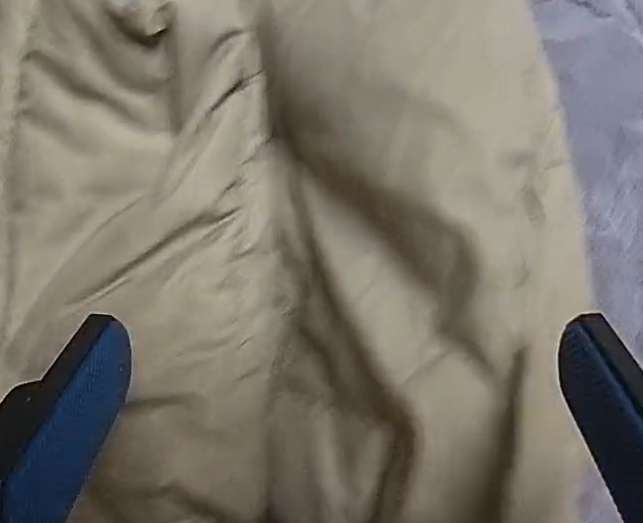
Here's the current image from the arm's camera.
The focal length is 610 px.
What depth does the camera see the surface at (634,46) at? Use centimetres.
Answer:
approximately 17.9 cm
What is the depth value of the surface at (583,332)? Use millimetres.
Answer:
approximately 106 mm
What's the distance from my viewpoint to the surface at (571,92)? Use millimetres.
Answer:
approximately 189 mm
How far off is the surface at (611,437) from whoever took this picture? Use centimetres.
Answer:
approximately 9.0 cm
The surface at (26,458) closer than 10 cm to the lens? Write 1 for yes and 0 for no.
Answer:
1
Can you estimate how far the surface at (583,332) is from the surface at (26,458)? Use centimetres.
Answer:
approximately 9.5 cm
